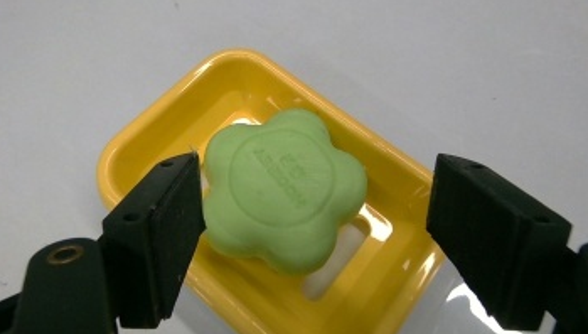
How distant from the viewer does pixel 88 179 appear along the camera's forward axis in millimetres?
176

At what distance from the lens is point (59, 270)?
0.06 m

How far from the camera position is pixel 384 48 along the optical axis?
219mm

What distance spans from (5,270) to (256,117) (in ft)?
0.43

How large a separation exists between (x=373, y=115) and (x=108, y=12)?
0.560ft

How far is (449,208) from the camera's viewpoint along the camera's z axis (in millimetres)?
92

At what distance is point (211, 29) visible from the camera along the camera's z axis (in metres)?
0.22

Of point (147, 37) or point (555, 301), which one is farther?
point (147, 37)

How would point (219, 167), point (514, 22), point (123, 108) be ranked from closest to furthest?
point (219, 167), point (123, 108), point (514, 22)

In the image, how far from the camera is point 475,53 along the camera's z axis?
0.22 meters

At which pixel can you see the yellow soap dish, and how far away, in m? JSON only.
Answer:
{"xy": [137, 137], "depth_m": 0.149}

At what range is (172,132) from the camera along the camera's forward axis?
0.539 feet

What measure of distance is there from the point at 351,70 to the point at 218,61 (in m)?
0.08

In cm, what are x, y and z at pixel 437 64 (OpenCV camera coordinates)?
(8.4, -6.0, 21.6)

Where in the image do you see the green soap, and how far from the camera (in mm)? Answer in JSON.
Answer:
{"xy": [287, 191], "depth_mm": 130}

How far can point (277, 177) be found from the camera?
132mm

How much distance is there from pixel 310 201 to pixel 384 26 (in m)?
0.15

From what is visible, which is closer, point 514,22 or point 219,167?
point 219,167

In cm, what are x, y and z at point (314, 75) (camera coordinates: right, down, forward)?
(1.1, -5.2, 20.8)
